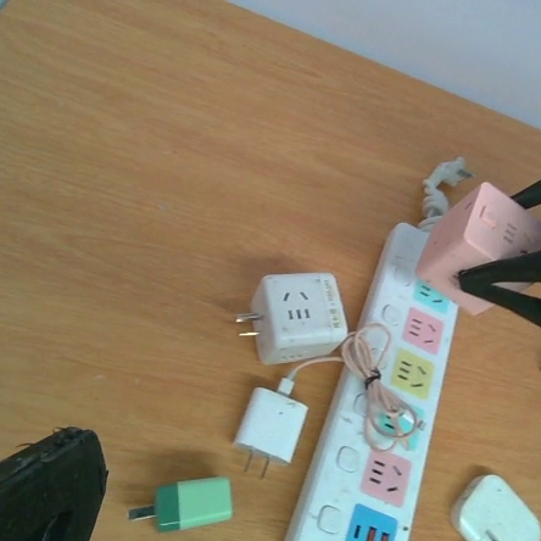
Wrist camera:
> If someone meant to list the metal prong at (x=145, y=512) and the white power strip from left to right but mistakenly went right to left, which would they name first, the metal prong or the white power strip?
The white power strip.
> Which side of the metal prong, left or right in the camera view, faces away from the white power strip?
Left.
